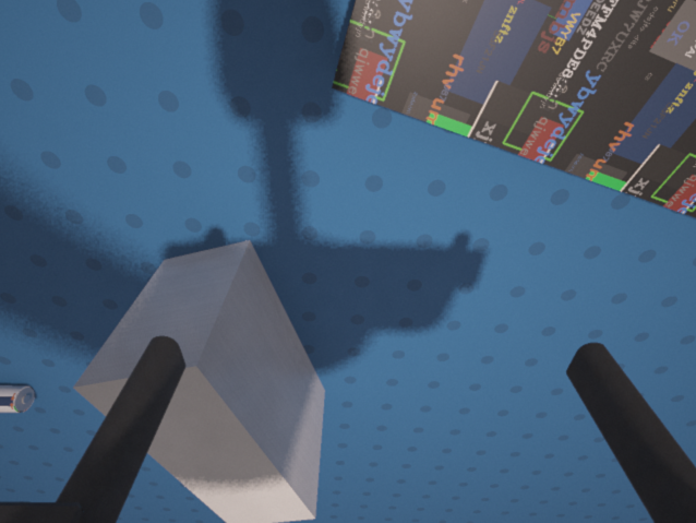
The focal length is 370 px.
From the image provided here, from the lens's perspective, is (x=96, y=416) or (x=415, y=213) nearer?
(x=415, y=213)

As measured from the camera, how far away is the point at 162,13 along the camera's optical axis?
5.52 inches

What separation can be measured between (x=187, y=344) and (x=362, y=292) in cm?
10.6

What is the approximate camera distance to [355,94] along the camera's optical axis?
0.132m

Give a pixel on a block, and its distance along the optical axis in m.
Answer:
(226, 388), 0.148 m

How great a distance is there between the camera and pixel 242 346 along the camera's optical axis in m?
0.168

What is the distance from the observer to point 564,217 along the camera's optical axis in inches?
7.44

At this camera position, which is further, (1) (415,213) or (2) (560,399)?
(2) (560,399)

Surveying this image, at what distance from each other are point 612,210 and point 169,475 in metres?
0.424

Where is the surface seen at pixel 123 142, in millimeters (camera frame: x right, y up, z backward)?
(-103, 55, -169)

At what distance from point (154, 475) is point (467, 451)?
299mm

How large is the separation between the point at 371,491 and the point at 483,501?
0.391 ft

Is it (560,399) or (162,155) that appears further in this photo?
(560,399)

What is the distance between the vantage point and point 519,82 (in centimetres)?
12.9

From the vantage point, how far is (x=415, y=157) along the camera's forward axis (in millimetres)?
172

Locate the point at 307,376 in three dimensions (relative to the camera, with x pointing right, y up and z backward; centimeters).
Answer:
(-2.7, -7.6, -24.5)

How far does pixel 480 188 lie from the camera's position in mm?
180

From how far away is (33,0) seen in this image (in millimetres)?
138
